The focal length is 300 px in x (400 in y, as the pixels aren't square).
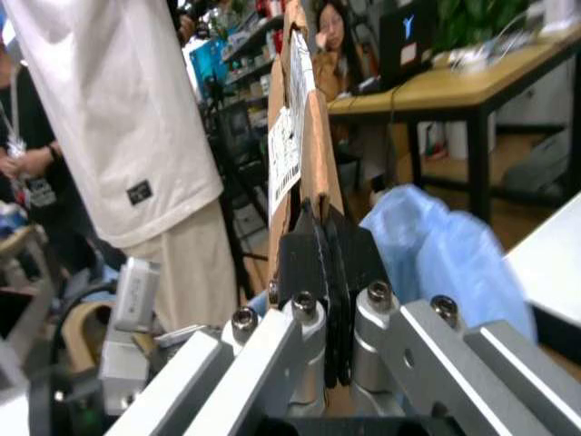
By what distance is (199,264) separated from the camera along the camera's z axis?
71.7 centimetres

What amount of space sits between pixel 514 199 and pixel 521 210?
0.065 meters

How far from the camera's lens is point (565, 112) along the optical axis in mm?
2125

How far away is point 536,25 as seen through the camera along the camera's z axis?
4.132 feet

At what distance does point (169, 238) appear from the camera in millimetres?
680

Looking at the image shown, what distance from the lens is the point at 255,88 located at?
10.482ft

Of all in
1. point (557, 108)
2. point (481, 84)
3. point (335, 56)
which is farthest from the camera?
point (557, 108)

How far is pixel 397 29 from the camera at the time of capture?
1.348 m

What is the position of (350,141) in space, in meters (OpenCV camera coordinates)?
(0.404, -0.384, 1.897)

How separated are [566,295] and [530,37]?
1.300m

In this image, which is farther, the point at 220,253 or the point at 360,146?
the point at 360,146

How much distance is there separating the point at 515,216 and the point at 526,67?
0.905 metres

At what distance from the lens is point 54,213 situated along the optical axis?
163.7cm

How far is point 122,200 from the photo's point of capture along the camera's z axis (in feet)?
2.114

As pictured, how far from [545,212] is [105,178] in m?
2.051

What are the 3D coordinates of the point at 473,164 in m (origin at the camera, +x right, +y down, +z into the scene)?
(0.637, -0.144, 1.005)

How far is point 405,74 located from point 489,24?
100.3 centimetres

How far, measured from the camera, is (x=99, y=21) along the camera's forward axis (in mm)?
563

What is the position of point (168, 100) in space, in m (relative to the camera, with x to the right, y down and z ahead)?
(-0.257, -0.194, 0.628)

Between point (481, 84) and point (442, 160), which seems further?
point (442, 160)

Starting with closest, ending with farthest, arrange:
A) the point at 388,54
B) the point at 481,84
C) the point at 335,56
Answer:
the point at 481,84 → the point at 388,54 → the point at 335,56

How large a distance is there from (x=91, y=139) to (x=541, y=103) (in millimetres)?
2908

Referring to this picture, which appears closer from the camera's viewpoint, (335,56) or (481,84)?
(481,84)
